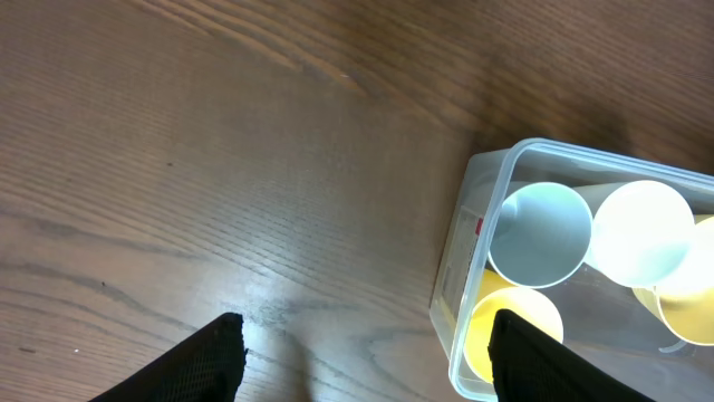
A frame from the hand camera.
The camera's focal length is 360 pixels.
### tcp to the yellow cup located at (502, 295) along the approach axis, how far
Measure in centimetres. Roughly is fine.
15 centimetres

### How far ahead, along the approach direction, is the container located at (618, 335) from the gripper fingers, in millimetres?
202 millimetres

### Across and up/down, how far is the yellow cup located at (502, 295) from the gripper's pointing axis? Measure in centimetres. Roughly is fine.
right by 11 centimetres, down by 12 centimetres

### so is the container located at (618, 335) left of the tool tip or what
no

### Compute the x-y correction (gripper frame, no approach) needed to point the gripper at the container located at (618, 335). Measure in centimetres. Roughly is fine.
right by 27 centimetres, down by 22 centimetres

